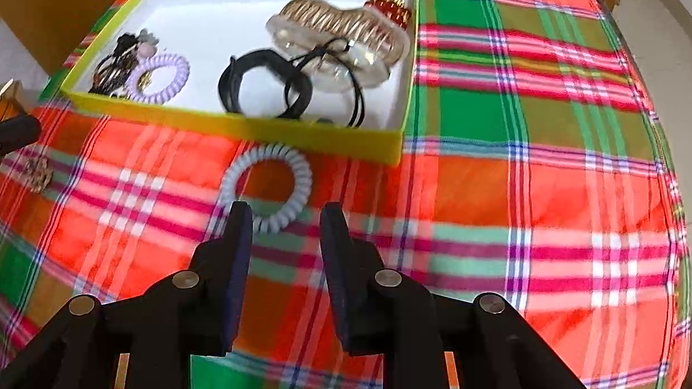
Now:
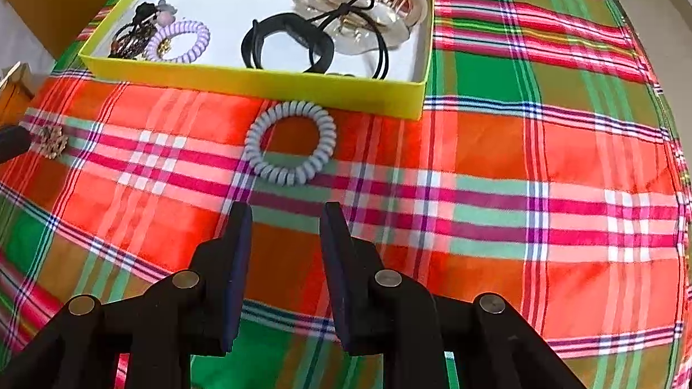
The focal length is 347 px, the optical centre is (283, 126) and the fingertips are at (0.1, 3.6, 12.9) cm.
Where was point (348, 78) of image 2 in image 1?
[321, 126]
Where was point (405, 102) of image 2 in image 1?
[382, 148]
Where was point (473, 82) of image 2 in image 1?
[457, 121]
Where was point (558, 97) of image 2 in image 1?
[547, 135]
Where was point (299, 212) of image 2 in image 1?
[274, 261]
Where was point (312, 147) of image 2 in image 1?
[287, 194]
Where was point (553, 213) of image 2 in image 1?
[536, 260]
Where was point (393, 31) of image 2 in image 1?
[371, 73]
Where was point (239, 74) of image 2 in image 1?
[214, 118]
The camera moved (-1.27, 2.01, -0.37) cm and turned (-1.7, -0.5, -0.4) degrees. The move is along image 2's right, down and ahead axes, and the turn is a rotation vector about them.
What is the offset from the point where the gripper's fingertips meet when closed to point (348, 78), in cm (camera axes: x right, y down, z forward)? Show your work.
In image 1: (321, 126)
Lens distortion: small
Corrected for the turn = (321, 126) rotated by (1.7, 0.5, 0.4) degrees = (324, 116)
Shift in y = 116 − 78 = 38 px
Pixels from centre = 116 − 126 = -10 px
Depth = (focal length × move down − pixels from centre × move ahead) ÷ shift = (347 × 2.01 − (-10) × (-0.37)) ÷ 38 = (697.47 − 3.7) ÷ 38 = 693.77 ÷ 38 = 18.3 cm
Right of the camera = (x − centre x) × depth ÷ focal length = (348 − 283) × 18.3 ÷ 347 = 3.4 cm
Down from the camera = (y − centre y) × depth ÷ focal length = (78 − 126) × 18.3 ÷ 347 = -2.5 cm
From the fingertips = (right, down, depth) − fingertips = (3.4, -2.5, 18.3) − (0.1, 3.6, 12.9) = (3.3, -6.1, 5.4) cm
Would closing now pinch that exact spot? no
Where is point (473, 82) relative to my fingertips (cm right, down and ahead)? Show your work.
In image 1: (457, 121)
Lens distortion: too large to triangulate
Estimated depth ≈ 19.7 cm
Right of the camera ≈ 12.2 cm
Down from the camera ≈ -2.8 cm
From the fingertips = (right, down, depth) − fingertips = (12.2, -2.8, 19.7) − (0.1, 3.6, 12.9) = (12.1, -6.4, 6.8) cm
Would closing now pinch that exact spot? no
